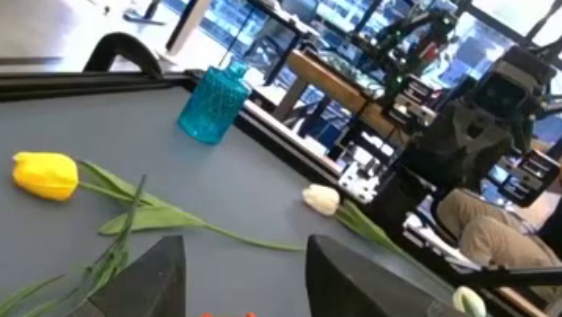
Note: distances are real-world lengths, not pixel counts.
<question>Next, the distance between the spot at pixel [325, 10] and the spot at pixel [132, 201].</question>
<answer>The distance is about 365 cm.</answer>
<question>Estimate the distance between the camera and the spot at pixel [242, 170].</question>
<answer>65 cm from the camera.</answer>
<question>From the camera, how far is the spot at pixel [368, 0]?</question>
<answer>Roughly 377 cm.</answer>
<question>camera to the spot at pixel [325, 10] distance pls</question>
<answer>The camera is 385 cm from the spot at pixel [325, 10].</answer>
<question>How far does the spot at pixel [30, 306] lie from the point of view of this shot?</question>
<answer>I'd say 27 cm.</answer>
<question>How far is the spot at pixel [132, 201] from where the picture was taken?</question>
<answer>Estimated at 40 cm.</answer>
